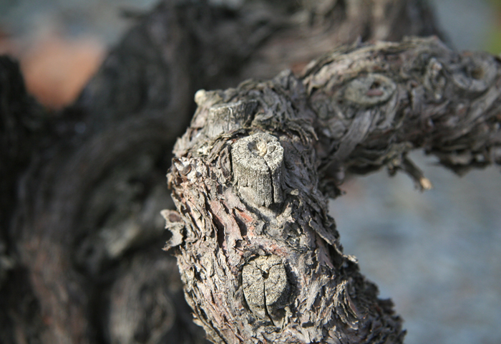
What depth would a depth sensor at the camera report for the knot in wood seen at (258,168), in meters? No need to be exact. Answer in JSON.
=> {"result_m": 0.13}
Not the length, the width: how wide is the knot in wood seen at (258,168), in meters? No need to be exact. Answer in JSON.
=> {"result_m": 0.01}
